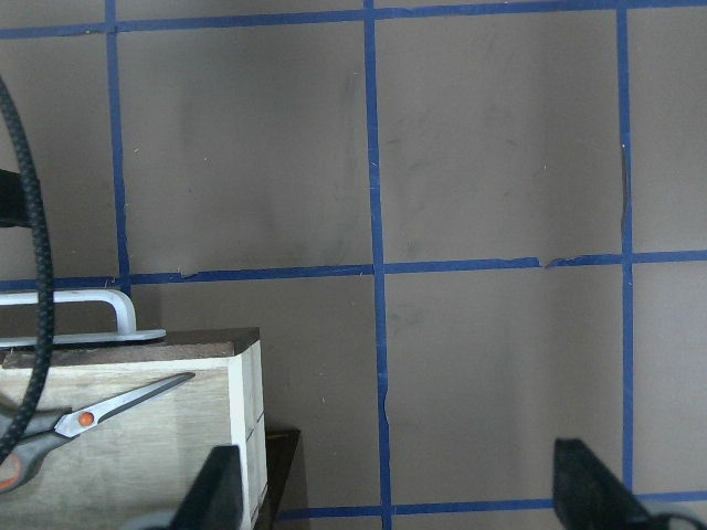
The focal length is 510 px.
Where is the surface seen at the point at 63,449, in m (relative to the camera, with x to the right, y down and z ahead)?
(-0.213, 0.134, 0.373)

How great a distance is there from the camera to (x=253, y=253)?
490 mm

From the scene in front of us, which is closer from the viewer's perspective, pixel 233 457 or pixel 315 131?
pixel 233 457

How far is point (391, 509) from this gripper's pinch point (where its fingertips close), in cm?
39.1

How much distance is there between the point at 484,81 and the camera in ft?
1.571

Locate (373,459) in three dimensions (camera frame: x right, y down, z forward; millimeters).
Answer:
(19, 189, 503)

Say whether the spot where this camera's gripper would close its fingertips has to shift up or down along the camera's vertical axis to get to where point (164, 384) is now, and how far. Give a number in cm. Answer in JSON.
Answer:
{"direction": "down", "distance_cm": 2.8}

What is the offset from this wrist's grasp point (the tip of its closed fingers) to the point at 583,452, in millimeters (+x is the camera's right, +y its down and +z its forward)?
(47, -9, -27)

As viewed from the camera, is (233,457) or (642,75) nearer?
(233,457)

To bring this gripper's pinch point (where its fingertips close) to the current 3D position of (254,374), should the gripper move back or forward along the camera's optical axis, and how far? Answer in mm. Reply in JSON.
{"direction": "forward", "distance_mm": 203}

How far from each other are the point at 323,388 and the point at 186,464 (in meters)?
0.158

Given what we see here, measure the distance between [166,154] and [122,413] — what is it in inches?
9.49

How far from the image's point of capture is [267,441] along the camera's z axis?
1.590 ft

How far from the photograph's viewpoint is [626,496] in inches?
4.42

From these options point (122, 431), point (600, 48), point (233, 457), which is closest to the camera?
point (233, 457)

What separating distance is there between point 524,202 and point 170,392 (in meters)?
0.350

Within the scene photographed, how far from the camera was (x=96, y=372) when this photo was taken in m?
0.372

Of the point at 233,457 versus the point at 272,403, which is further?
the point at 272,403

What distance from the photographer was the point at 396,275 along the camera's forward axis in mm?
491

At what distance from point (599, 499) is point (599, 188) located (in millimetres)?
427

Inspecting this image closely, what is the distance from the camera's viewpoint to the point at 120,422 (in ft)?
1.223

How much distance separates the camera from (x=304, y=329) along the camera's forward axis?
1.624ft

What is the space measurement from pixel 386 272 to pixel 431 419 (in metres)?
0.151

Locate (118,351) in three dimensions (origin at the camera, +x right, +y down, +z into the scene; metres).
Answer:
(-0.161, 0.058, 0.350)

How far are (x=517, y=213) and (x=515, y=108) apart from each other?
0.322ft

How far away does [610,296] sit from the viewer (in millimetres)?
492

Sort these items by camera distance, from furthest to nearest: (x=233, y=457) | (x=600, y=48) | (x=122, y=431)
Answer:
1. (x=600, y=48)
2. (x=122, y=431)
3. (x=233, y=457)
